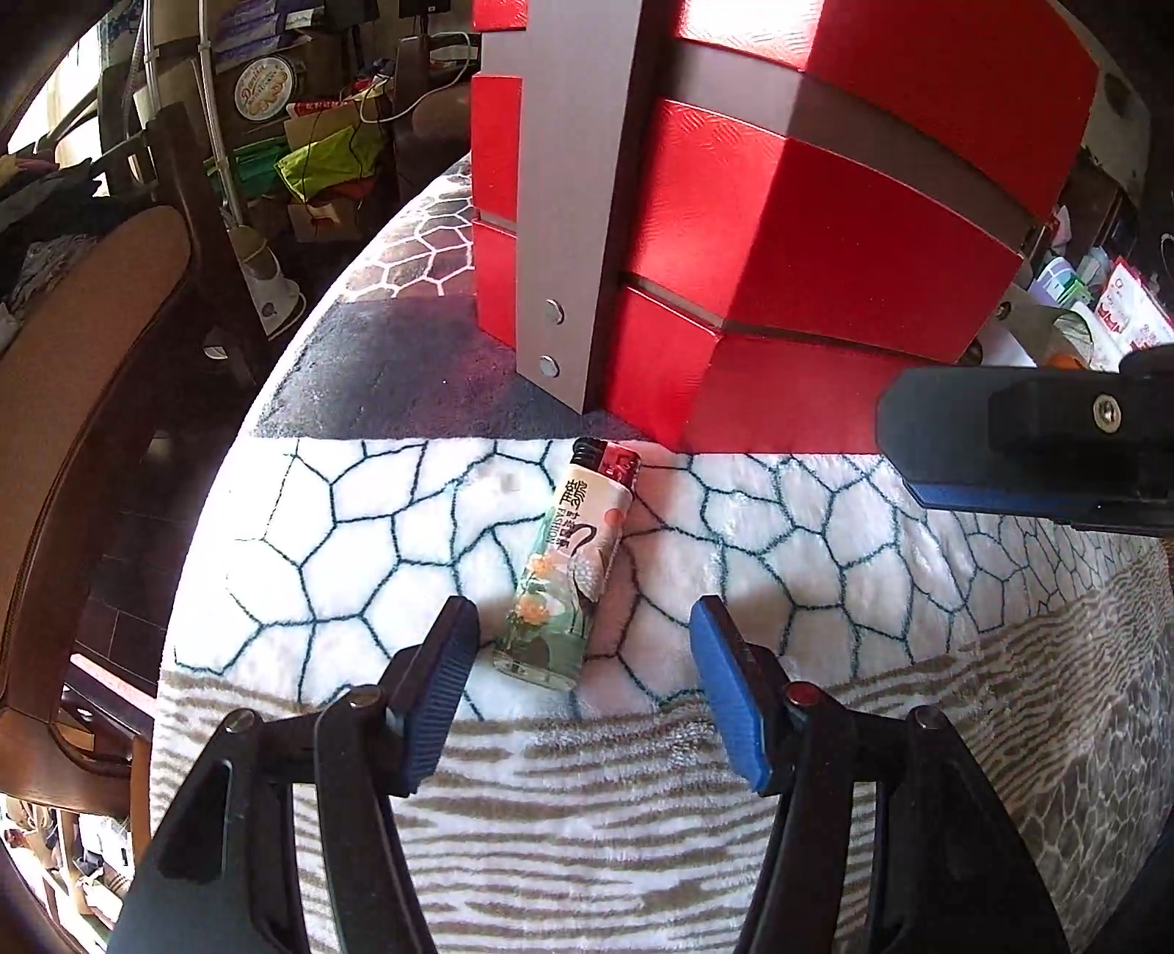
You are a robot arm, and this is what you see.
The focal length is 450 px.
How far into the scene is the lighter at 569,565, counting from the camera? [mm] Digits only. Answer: 124
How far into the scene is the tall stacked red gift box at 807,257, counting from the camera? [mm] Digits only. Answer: 96
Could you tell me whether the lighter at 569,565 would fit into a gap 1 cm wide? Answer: nope
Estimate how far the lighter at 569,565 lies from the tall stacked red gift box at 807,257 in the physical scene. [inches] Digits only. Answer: 4.2
